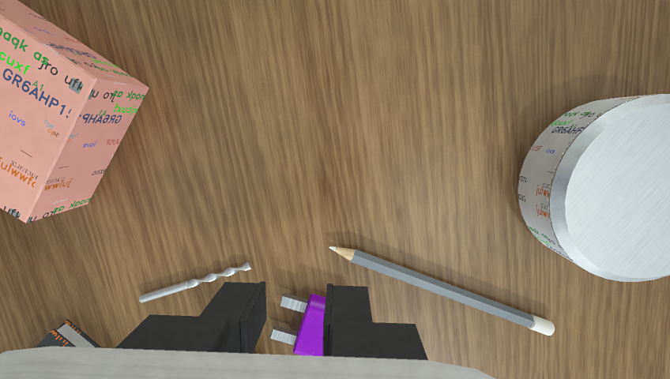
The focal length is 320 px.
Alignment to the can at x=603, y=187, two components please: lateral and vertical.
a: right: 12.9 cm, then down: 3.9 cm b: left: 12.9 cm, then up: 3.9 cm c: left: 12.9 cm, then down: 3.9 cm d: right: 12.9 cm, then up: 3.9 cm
d

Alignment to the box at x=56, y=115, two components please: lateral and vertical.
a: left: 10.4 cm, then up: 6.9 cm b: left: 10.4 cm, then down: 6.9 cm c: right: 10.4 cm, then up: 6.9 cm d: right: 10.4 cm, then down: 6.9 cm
a

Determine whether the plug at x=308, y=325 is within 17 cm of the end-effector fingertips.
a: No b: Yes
b

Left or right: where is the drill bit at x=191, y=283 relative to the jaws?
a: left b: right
a

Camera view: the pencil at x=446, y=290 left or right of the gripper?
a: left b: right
b

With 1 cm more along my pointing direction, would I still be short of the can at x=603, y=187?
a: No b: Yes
b

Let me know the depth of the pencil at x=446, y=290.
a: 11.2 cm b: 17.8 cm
b

